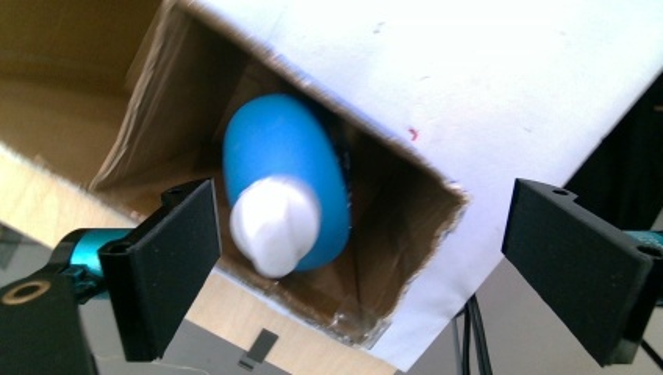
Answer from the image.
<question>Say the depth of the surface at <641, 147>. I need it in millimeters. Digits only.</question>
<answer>399</answer>
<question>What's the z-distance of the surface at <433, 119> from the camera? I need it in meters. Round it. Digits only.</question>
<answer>0.30</answer>
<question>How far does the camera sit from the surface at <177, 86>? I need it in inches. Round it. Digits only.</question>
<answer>7</answer>
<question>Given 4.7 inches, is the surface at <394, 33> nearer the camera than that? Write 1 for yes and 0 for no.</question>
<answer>0</answer>
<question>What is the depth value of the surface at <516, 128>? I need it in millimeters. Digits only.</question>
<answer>303</answer>
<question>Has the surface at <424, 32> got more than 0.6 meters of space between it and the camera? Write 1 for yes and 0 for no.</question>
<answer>0</answer>
